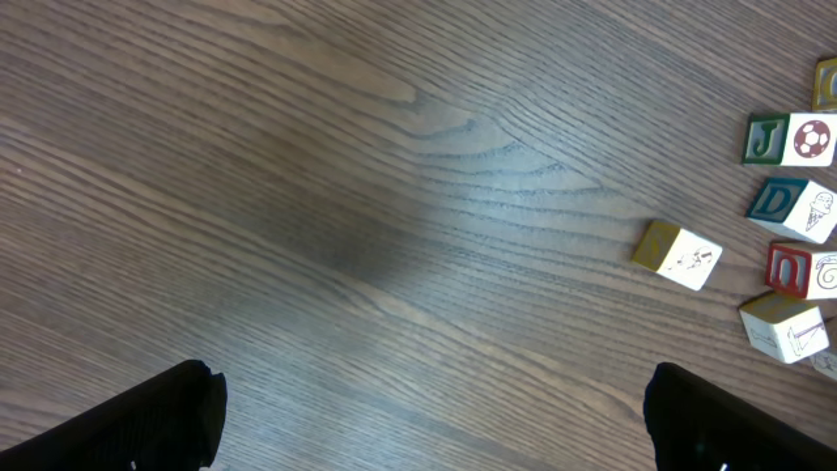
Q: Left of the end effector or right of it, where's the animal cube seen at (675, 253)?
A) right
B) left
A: A)
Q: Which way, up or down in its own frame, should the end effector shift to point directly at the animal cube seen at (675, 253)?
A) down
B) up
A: A)
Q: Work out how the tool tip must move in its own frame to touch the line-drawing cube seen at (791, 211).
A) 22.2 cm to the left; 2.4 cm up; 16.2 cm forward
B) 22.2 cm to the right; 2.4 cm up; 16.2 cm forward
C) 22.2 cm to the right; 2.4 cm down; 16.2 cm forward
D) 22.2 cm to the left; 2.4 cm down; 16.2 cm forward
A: C)
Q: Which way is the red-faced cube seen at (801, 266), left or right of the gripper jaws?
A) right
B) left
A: A)
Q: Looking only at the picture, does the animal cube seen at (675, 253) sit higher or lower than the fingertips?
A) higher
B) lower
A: A)
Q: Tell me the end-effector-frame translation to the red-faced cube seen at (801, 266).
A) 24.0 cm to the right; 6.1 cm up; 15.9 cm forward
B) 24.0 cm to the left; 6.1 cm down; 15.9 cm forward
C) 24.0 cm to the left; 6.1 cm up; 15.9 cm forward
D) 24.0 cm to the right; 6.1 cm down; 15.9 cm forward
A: D)
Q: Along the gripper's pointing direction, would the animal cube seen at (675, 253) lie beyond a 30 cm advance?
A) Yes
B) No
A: B)
